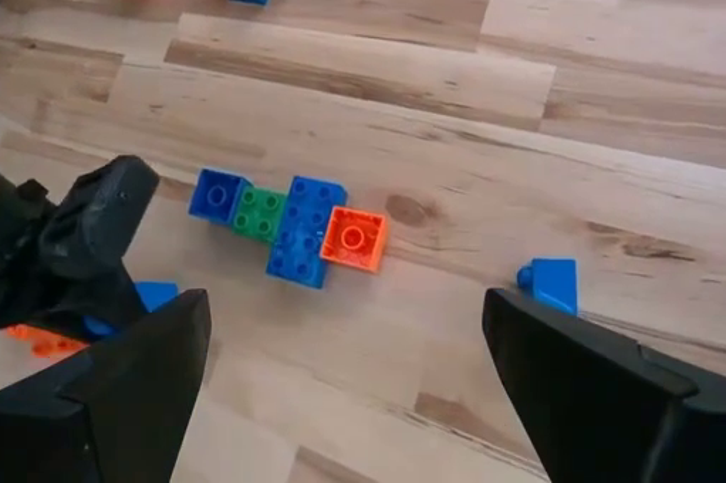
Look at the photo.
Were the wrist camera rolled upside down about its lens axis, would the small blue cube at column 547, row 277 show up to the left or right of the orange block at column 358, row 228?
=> Left
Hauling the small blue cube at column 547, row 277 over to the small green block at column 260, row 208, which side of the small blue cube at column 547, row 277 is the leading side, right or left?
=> Left
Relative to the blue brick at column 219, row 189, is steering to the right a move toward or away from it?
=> Away from
